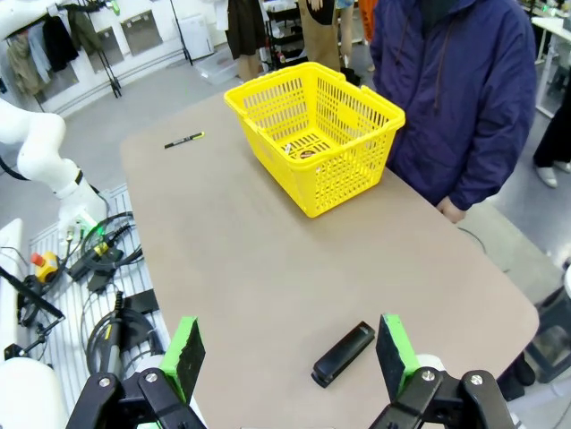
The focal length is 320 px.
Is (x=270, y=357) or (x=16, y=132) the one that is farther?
(x=16, y=132)

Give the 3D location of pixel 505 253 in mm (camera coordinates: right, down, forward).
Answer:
(1234, 214, 1524)

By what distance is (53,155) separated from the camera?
728mm

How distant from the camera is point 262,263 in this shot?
629mm

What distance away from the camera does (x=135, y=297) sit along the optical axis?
769 mm

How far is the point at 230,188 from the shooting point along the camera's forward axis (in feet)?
2.572

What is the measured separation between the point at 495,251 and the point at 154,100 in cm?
339.1

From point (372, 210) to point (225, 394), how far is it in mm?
463

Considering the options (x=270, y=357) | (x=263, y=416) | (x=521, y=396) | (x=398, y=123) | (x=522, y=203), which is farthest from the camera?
(x=522, y=203)

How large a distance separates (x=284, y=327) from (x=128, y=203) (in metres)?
0.760

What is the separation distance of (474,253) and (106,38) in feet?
14.504

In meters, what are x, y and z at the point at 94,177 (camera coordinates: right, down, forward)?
(-1.643, -0.324, 2.453)

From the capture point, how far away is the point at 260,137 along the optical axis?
0.602 m

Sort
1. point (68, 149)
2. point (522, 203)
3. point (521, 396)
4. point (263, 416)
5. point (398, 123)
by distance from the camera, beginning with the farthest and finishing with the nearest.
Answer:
1. point (68, 149)
2. point (522, 203)
3. point (521, 396)
4. point (398, 123)
5. point (263, 416)

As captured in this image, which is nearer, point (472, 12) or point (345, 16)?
point (472, 12)

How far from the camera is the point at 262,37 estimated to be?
220.3cm

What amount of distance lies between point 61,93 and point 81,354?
13.270ft

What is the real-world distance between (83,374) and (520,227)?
2190 millimetres

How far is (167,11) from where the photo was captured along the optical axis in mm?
3440

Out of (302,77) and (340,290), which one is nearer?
(340,290)

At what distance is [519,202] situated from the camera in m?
1.719

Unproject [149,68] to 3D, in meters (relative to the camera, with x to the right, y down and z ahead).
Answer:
(-1.816, -1.968, 3.803)

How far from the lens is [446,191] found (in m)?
0.734
